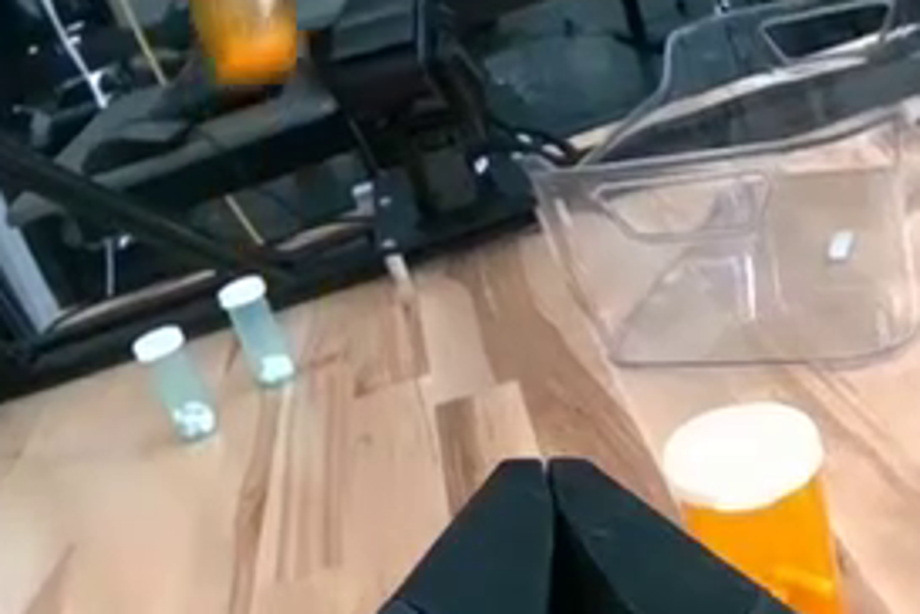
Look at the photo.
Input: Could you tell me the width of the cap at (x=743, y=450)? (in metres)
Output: 0.045 metres
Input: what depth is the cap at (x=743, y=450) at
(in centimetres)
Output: 32.0 centimetres
